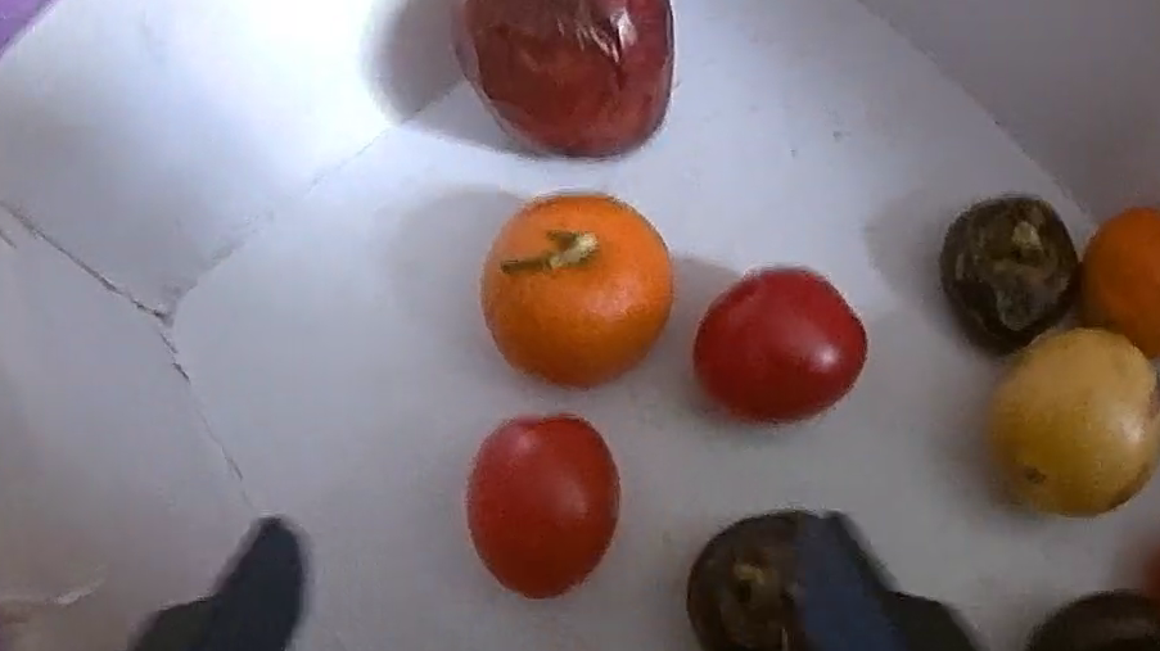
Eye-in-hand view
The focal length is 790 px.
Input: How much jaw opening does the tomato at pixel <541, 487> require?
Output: Best guess: 0.032 meters.
